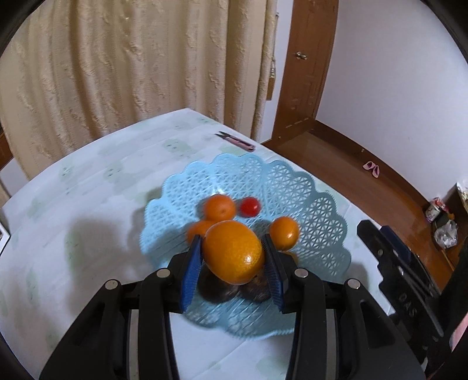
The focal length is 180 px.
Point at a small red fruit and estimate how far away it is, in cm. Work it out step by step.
Position in the image: (250, 206)
Endpoints: (249, 196), (249, 217)
Size in pixels = 217 - 196 = 21 px
Actual size: about 2.7 cm
Distance = focal length * actual size / size in pixels = 180 * 2.7 / 21 = 23.1 cm
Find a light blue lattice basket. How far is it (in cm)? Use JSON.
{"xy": [295, 187], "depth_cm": 23.0}
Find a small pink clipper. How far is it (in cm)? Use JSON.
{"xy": [238, 142], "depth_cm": 36.3}
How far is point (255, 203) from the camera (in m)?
0.224
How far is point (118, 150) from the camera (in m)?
0.329
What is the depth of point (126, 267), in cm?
17.2
